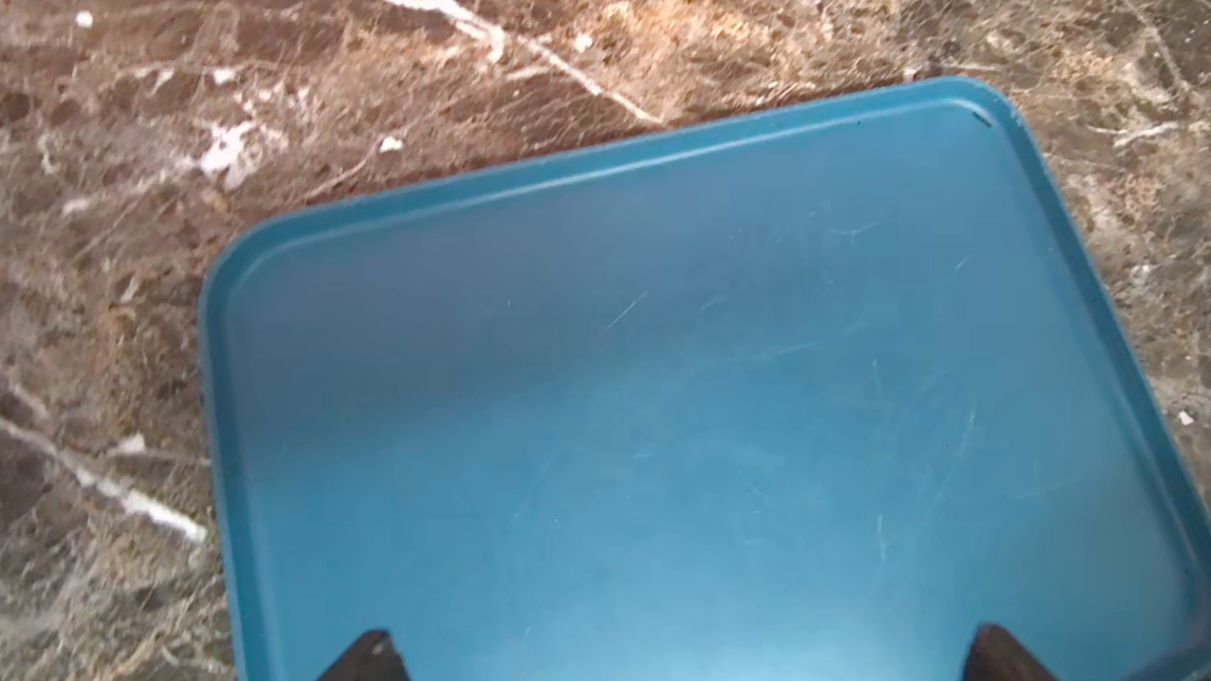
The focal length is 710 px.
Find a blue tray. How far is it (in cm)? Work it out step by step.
Position in the image: (684, 416)
Endpoints: (232, 617), (1164, 429)
Span in the image = √((1164 − 232)² + (617 − 429)²) = 951 px
Actual span ≈ 38.2 cm
Depth = focal length × actual span ÷ span in the image = 710 × 38.2 ÷ 951 = 28.5 cm
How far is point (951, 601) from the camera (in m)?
0.287
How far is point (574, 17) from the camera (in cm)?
34.8
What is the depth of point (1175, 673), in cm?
29.2
